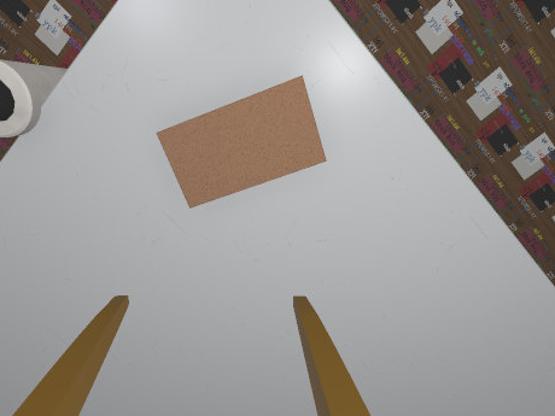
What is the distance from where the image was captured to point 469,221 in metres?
0.46

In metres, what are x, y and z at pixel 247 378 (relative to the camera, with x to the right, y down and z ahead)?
(-0.053, 0.287, 0.530)

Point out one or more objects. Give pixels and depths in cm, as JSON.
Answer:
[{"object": "box", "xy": [244, 144], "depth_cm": 37.2}]

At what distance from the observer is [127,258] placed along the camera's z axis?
1.443 ft

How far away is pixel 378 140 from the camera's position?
0.41 m

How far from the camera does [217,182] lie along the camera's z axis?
0.39 meters

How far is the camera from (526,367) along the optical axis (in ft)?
1.83

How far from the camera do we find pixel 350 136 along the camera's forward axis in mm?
409

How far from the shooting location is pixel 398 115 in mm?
406

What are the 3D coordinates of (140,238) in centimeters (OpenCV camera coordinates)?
(-19.7, 4.3, 43.1)

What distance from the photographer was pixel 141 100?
0.37 m
